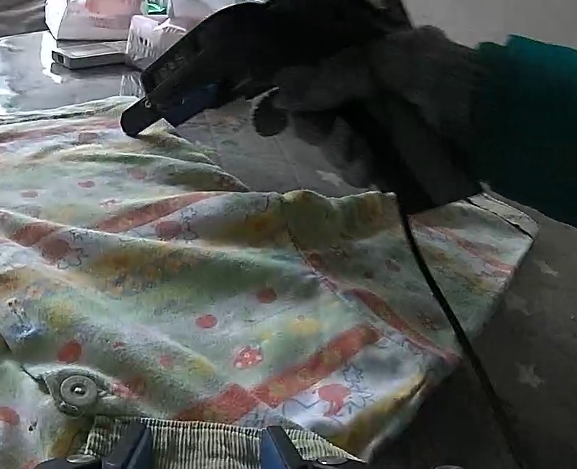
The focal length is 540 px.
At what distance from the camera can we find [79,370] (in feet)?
0.548

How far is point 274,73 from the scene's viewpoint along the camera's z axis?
0.282 metres

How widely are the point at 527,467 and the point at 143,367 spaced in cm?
17.2

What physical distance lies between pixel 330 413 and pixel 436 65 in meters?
0.179

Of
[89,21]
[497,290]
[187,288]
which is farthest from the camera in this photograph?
[89,21]

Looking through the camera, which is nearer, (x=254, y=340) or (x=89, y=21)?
(x=254, y=340)

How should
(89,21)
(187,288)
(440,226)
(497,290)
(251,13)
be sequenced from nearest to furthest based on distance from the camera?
(187,288) < (251,13) < (497,290) < (440,226) < (89,21)

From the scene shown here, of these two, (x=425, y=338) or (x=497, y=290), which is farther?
(x=497, y=290)

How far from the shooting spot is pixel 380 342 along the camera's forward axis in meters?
0.230

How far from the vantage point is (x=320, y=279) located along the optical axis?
0.868ft

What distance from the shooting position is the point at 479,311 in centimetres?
29.6

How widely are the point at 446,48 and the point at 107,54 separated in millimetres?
374

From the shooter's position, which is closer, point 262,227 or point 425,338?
point 425,338

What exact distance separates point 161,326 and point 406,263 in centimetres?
16.2

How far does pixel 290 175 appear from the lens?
38.6cm

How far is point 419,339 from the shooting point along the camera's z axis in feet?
0.812

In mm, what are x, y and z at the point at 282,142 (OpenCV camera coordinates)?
(-4, -77, 441)

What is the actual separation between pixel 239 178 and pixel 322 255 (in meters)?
0.100

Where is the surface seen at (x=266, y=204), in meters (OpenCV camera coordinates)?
(-0.012, -0.016, 0.294)

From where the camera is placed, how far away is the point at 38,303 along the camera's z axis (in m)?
0.190

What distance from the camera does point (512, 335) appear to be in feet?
0.957

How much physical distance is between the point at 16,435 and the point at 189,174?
0.204 m

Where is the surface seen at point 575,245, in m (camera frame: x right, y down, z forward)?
(0.276, 0.002, 0.459)
